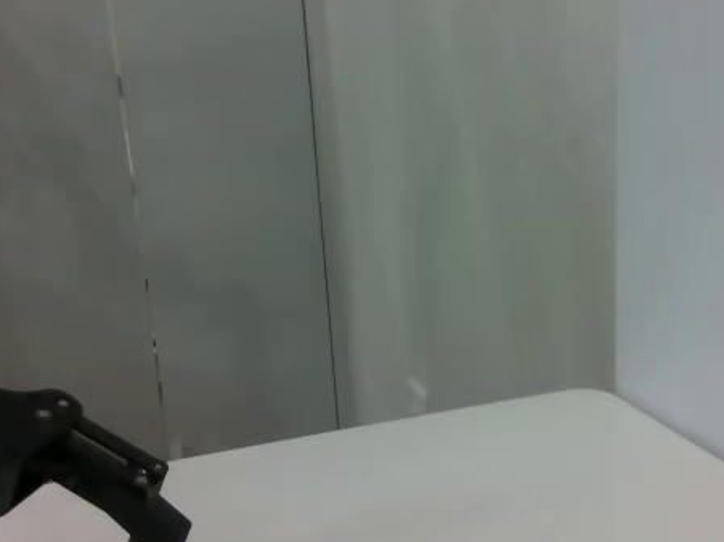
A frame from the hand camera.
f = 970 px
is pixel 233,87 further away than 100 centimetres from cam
Yes.
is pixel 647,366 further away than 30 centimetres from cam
Yes.
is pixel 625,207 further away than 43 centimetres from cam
Yes.
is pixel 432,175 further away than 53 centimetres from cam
Yes.
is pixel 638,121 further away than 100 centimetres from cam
No.
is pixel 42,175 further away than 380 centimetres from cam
No.
